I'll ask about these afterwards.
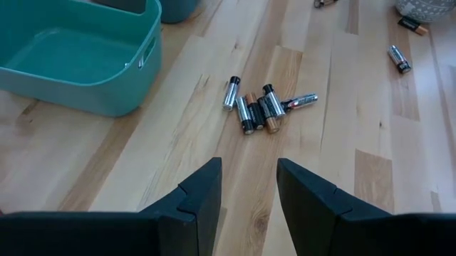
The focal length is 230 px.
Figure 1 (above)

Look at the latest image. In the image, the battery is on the right.
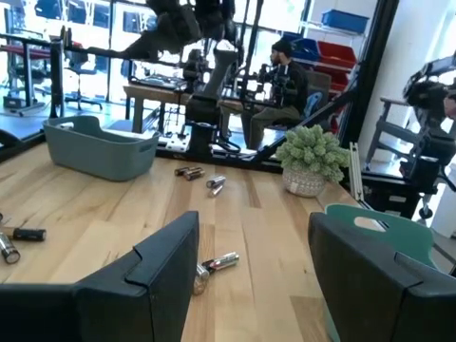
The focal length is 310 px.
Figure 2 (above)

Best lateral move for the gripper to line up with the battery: left.
